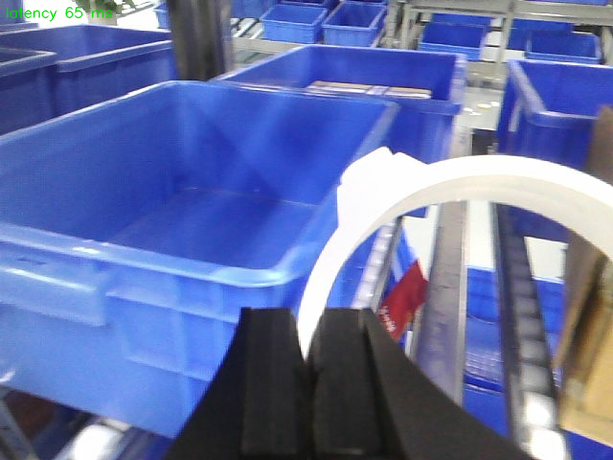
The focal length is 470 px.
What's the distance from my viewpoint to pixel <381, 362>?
0.090 m.
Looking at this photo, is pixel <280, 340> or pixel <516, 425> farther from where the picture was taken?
Pixel <516, 425>.
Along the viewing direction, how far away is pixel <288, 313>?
0.110 m.
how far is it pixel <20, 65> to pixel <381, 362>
0.733 m.
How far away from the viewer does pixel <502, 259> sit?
0.608 m.
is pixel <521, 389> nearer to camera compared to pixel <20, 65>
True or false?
True.
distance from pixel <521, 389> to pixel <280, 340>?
0.395 m.
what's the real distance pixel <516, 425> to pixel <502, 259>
0.258 m.
